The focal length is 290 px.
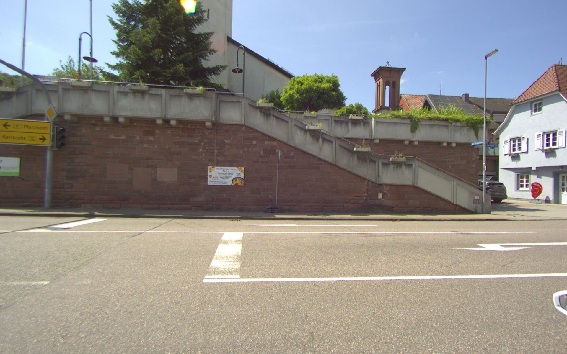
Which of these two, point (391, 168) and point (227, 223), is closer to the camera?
point (227, 223)

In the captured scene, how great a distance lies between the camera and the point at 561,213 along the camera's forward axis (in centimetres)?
1544

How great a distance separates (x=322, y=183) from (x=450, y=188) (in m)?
6.99

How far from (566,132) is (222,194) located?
2325 cm

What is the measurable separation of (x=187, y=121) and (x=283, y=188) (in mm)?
5541

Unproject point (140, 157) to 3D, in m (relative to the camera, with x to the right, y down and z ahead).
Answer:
(-6.74, -0.98, 13.51)

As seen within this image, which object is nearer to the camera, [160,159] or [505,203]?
[160,159]

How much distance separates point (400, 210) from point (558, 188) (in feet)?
49.6

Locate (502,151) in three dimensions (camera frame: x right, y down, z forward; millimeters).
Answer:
(18484, -2276, 24782)

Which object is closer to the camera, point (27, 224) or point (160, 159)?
point (27, 224)

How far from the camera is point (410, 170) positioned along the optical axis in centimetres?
1516

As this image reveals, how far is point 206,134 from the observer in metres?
13.9

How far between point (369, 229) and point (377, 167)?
6802 mm

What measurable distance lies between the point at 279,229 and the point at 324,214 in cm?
483

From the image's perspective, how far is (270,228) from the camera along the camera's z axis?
8891 mm

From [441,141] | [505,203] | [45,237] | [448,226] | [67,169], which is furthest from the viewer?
[505,203]

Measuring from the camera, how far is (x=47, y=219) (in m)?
9.70

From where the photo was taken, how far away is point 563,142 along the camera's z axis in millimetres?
19999

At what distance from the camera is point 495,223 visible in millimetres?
11422

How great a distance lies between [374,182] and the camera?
1510 cm

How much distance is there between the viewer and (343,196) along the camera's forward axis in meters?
14.8

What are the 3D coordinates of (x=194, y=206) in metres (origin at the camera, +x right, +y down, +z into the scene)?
(-4.34, 1.26, 13.82)

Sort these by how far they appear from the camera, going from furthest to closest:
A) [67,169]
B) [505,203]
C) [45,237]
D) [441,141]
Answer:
[505,203] > [441,141] > [67,169] > [45,237]
